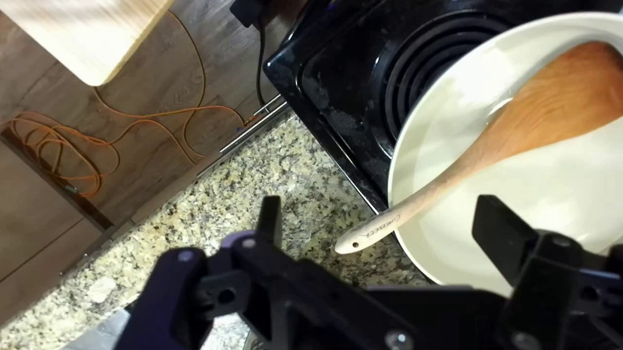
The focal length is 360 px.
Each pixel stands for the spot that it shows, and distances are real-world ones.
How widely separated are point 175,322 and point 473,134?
34.8 cm

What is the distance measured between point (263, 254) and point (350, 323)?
0.143 ft

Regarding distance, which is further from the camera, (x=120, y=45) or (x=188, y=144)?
(x=188, y=144)

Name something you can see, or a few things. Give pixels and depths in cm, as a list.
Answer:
- orange-brown wooden spatula (492, 146): 33.5 cm

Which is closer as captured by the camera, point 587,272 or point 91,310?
point 587,272

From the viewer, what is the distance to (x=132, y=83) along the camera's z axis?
134.1 centimetres

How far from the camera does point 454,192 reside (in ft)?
1.310

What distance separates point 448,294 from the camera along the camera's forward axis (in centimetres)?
9.5

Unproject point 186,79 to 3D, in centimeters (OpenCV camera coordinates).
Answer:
(-47.1, -35.8, 132.2)

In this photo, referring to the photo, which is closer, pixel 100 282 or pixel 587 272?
pixel 587 272

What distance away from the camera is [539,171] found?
0.383 metres

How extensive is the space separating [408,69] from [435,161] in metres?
0.100

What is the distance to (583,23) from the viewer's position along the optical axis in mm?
274

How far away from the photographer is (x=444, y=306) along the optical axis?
0.090 meters

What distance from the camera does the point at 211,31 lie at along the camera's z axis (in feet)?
4.106

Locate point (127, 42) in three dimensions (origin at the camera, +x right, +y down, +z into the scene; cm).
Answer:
(-20.6, -14.8, 39.5)

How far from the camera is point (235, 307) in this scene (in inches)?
4.59

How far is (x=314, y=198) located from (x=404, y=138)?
0.645 feet
